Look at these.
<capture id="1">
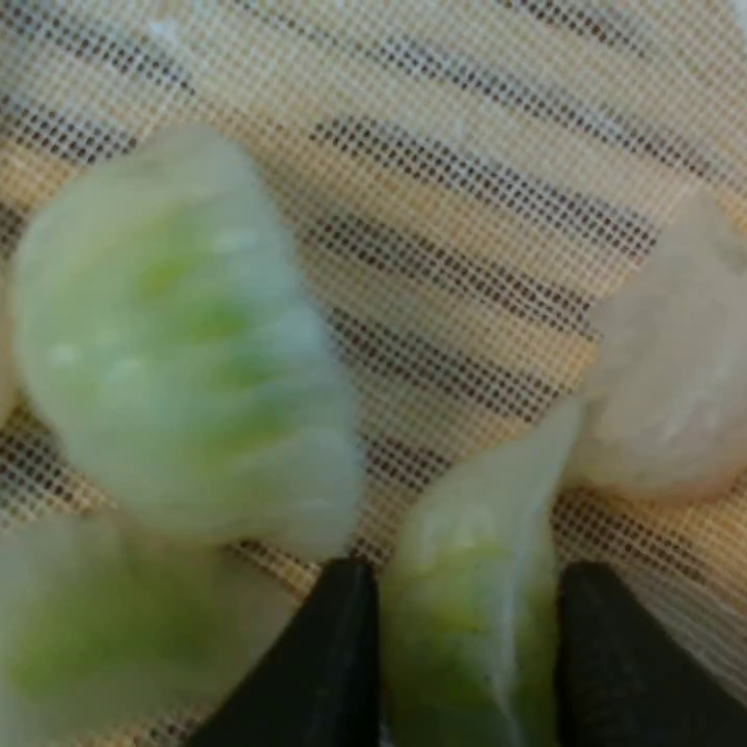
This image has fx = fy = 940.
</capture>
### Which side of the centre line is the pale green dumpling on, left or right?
left

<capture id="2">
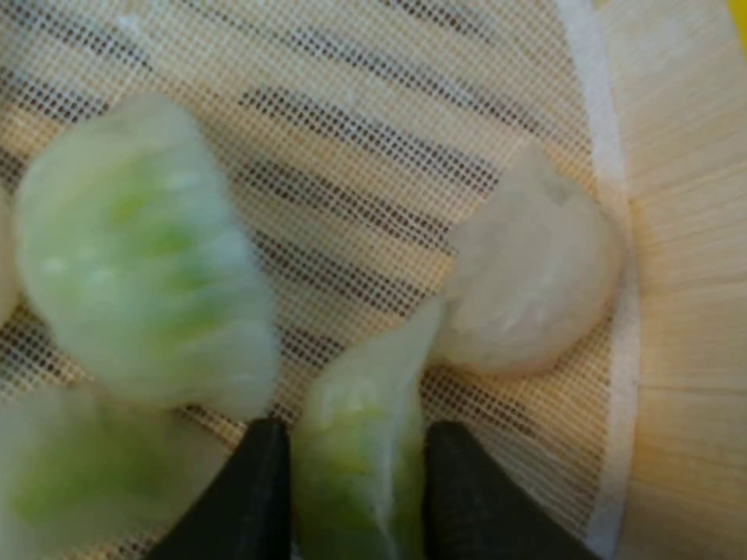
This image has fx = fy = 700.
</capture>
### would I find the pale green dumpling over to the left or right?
left

